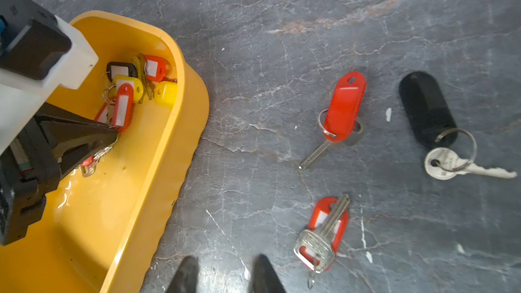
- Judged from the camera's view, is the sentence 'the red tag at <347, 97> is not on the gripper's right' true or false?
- false
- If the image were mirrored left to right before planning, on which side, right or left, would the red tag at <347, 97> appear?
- left
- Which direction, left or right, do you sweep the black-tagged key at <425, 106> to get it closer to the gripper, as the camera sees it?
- left
